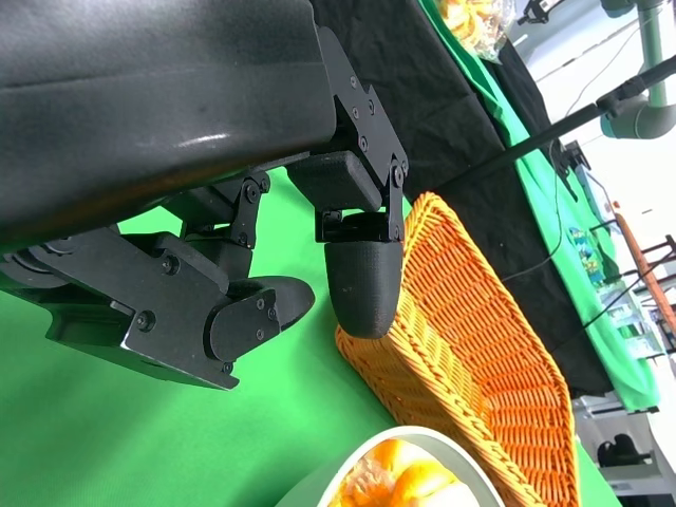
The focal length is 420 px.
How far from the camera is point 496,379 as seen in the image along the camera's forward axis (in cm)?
45.6

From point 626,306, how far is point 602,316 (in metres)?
0.08

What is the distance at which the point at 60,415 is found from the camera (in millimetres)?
181

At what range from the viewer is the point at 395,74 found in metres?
0.71

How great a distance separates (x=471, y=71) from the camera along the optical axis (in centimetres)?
71.3

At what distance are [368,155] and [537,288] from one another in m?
0.81

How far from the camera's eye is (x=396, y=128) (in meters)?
0.76

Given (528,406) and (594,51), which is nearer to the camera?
(528,406)

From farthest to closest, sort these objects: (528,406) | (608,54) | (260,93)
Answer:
(608,54) > (528,406) > (260,93)

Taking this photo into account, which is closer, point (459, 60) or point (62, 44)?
point (62, 44)

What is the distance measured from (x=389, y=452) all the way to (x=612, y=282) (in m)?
0.83

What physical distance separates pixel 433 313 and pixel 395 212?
0.33m

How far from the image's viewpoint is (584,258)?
33.75 inches

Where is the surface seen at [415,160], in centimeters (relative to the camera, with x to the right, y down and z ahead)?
(13.5, -17.8, 79.0)

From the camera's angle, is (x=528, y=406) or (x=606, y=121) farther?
(x=606, y=121)

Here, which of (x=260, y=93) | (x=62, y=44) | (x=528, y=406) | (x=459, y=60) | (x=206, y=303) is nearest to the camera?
(x=62, y=44)

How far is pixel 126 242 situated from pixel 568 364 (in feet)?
3.29

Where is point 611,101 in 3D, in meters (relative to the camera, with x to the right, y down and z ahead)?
(0.402, -0.229, 0.619)

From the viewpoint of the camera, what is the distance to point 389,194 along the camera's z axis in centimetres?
13.0

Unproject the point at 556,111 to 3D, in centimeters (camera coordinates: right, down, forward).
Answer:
(75.7, -50.9, 147.1)

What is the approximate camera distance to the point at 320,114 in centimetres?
8.3

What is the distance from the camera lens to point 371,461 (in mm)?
216

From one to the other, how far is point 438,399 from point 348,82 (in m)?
0.22
